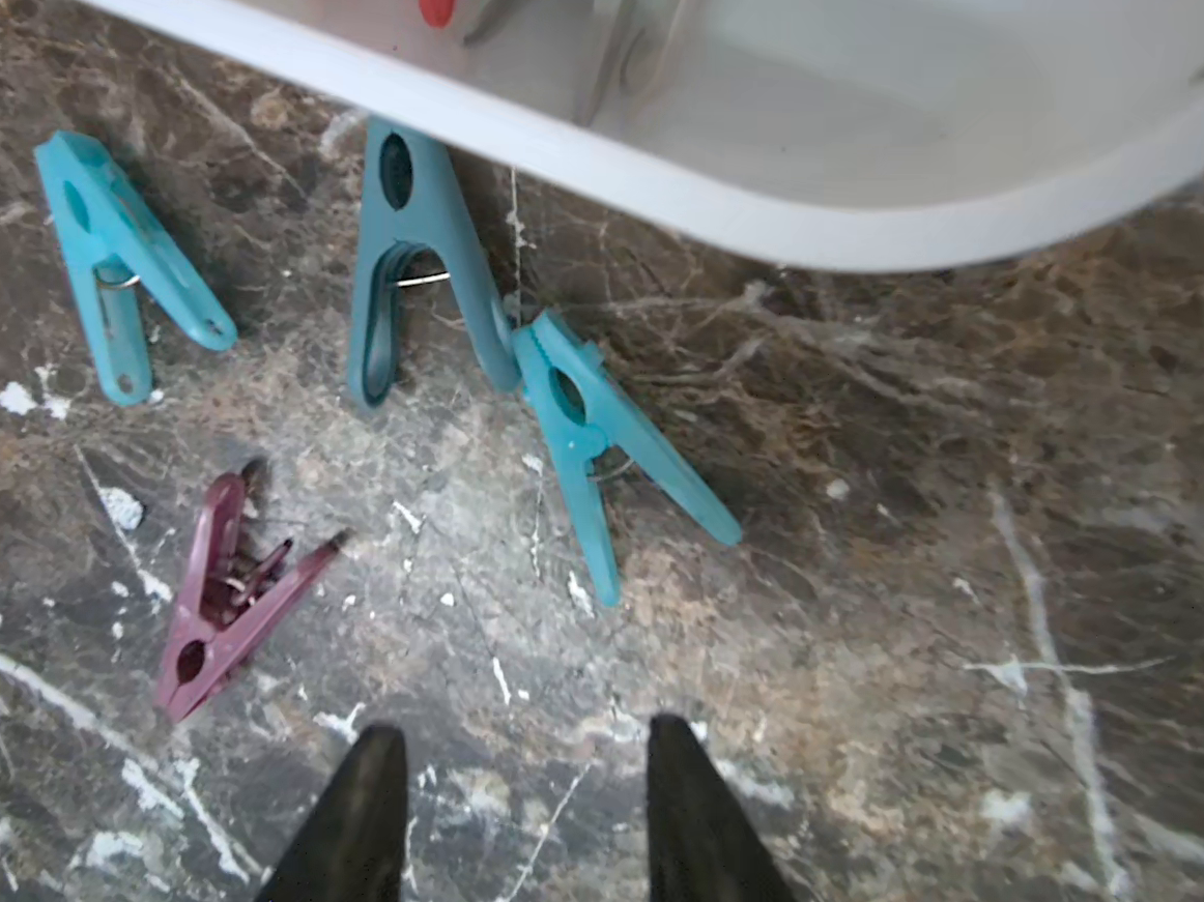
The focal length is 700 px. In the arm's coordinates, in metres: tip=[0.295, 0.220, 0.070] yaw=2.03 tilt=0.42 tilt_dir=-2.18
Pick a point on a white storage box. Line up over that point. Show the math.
White storage box: pixel (932, 220)
Spot straight below the gripper: (580, 589)
Error right in the picture ~ 0.043 m
Error up in the picture ~ 0.067 m
Picture right, in the arm's axes = (cos(yaw), sin(yaw)) = (cos(2.03), sin(2.03)) = (-0.443, 0.896)
Picture up, in the arm's axes = (-sin(yaw), cos(yaw)) = (-0.896, -0.443)
Move = error right * picture right + error up * picture up = 0.043 * (-0.443, 0.896) + 0.067 * (-0.896, -0.443) = (-0.079, 0.009) m
New position = tip + move = (0.295, 0.220) + (-0.079, 0.009) = (0.216, 0.229) m
Distance to move = sqrt((-0.079)**2 + 0.009**2) = 0.080 m
Lined up before the move (within 0.02 m)? 0.080 >= 0.02, so no
